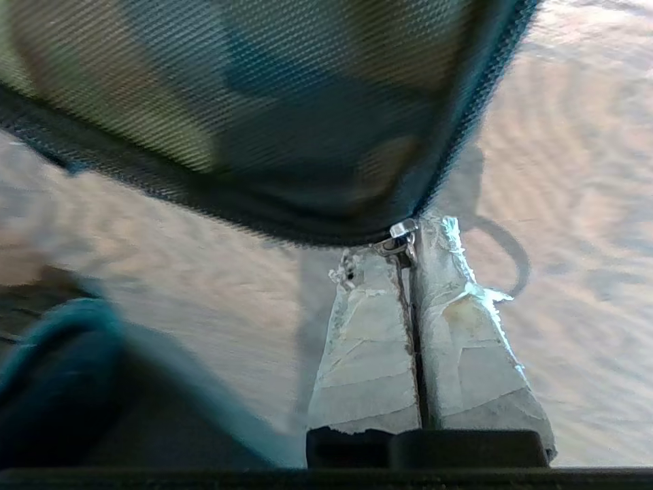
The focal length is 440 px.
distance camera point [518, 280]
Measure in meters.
About 0.287 m.

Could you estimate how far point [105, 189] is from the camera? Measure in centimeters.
Maybe 33.5 cm.

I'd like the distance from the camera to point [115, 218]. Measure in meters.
Around 0.347 m.

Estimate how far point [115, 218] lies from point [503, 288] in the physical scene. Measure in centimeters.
I get 28.9 cm.

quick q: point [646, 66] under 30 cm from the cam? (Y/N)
Y

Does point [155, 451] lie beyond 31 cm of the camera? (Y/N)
Y

